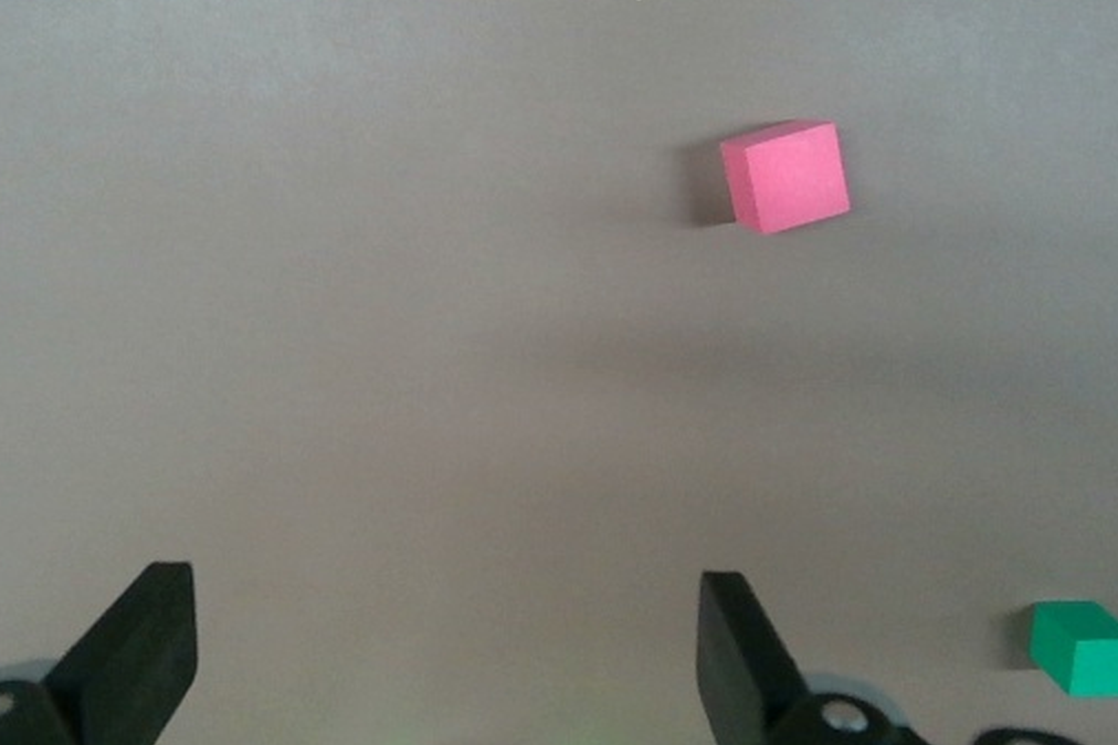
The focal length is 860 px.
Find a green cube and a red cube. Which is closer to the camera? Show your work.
Green cube: pixel (1083, 648), depth: about 64.4 cm
Red cube: pixel (787, 177), depth: about 55.1 cm
Depths: 55.1 < 64.4
Closer to the camera: red cube
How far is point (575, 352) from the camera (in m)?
0.64
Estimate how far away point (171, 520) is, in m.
0.67
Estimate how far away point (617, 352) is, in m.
0.64
